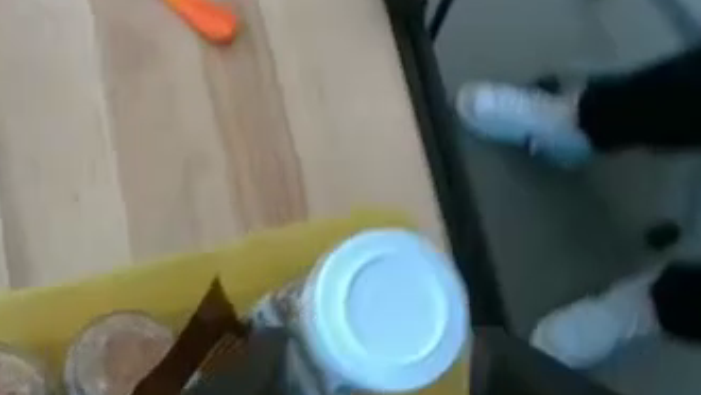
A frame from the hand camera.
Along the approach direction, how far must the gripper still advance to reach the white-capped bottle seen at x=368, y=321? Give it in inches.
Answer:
~2.7 in
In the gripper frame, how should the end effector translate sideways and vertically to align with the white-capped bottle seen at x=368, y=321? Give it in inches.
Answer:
Right 0.1 in / down 1.2 in
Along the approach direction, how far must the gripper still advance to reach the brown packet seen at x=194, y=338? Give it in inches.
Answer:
~3.8 in
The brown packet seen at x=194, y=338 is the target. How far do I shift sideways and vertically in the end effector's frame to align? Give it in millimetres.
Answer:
Left 51 mm / down 51 mm
